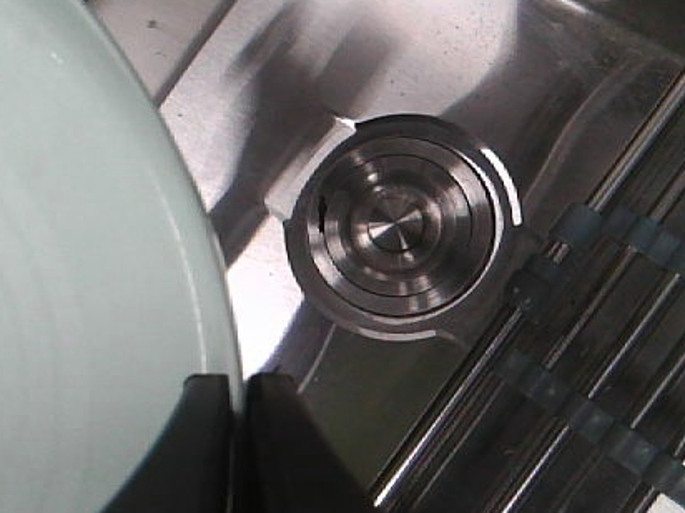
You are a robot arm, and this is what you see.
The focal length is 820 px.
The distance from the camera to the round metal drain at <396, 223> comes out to 447 mm.
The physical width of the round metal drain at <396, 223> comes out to 122 mm.
